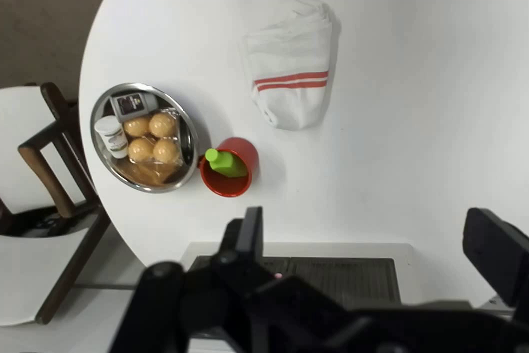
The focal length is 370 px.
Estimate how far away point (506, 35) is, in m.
0.542
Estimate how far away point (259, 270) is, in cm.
11.0
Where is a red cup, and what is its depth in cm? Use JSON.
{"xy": [228, 186], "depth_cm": 65.8}
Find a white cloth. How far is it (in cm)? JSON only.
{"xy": [292, 75], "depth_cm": 58.8}
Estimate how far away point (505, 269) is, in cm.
13.2
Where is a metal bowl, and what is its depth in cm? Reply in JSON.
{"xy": [144, 182], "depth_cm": 68.1}
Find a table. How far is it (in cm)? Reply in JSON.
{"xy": [447, 125], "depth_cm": 61.1}
